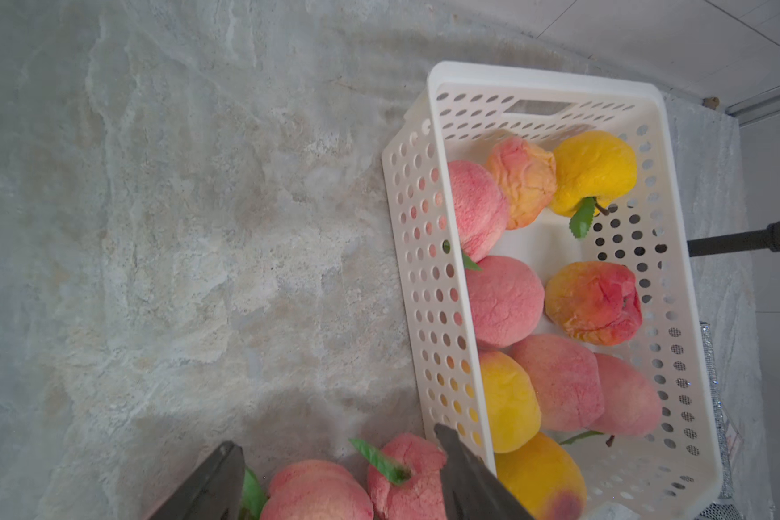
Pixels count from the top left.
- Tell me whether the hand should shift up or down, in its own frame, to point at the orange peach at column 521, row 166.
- In gripper coordinates, the vertical direction toward the orange peach at column 521, row 166 is up.
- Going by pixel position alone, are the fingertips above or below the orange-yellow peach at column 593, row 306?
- In the 2D image, the fingertips are below the orange-yellow peach at column 593, row 306.
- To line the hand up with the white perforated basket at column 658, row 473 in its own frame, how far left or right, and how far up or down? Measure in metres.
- It's 0.287 metres right and 0.186 metres down in the gripper's frame.
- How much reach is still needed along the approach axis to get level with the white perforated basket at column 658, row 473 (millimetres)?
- 107 millimetres along the approach axis.
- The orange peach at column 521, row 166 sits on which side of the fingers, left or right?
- Right!
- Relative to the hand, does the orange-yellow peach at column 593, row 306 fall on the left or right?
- Right, judging by the image.
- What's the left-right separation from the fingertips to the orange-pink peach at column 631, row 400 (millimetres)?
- About 246 millimetres right.
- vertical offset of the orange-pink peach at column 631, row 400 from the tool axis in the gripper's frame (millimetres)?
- The gripper's vertical error to the orange-pink peach at column 631, row 400, expressed in its own frame, is 116 millimetres down.
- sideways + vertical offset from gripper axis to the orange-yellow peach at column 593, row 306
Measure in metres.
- The in-plane displacement from the gripper axis to the orange-yellow peach at column 593, row 306 amounts to 0.213 metres right and 0.048 metres down.
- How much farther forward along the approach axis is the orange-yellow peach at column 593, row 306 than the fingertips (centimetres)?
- 15.7 centimetres or so.
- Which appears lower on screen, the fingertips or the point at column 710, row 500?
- In the photo, the point at column 710, row 500 appears lower than the fingertips.
